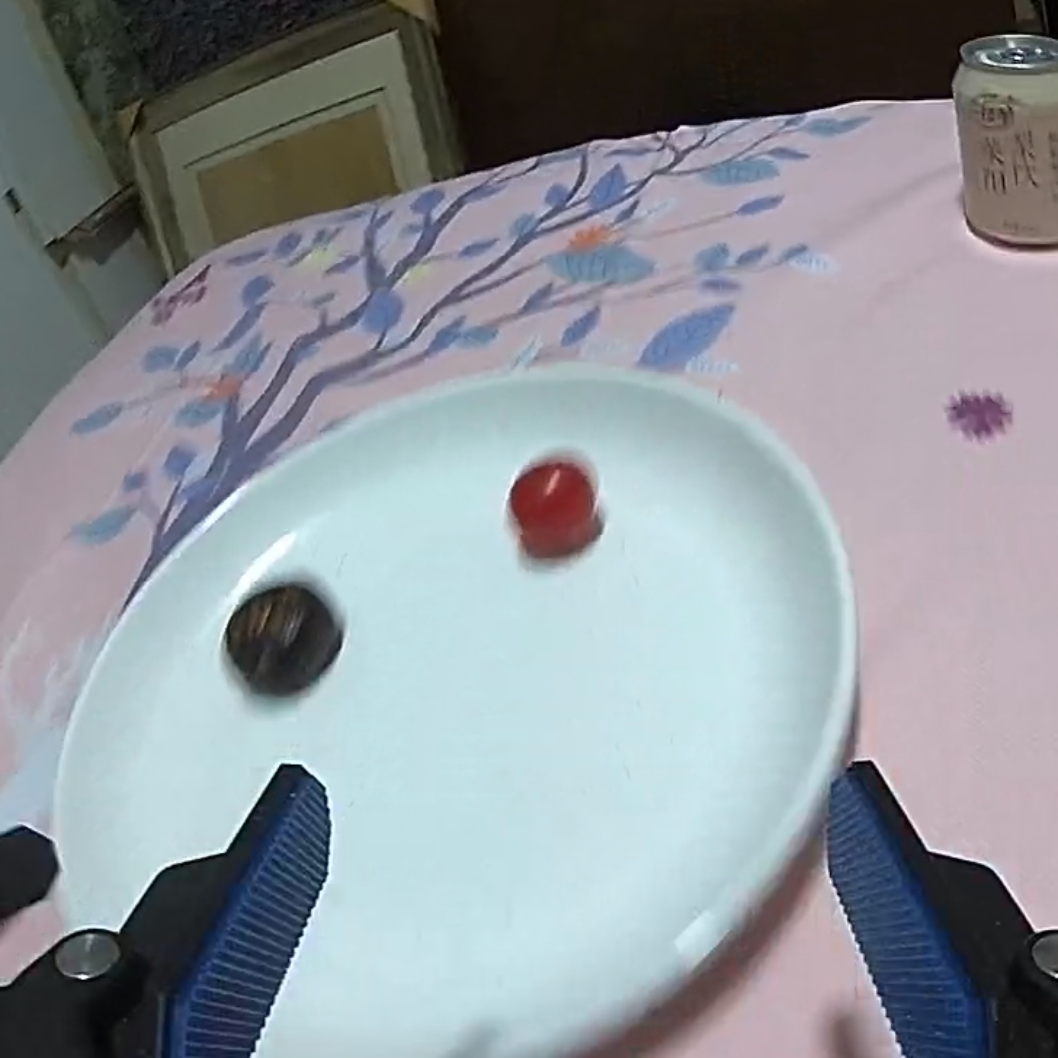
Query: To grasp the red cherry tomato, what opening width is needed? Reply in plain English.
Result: Maybe 28 millimetres.
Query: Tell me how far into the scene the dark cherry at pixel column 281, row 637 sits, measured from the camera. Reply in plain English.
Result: About 282 millimetres.
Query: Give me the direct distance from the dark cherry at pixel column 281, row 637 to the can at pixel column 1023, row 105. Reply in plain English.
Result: Straight line: 362 millimetres.
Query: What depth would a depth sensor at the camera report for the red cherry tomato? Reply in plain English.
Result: 285 millimetres, roughly.
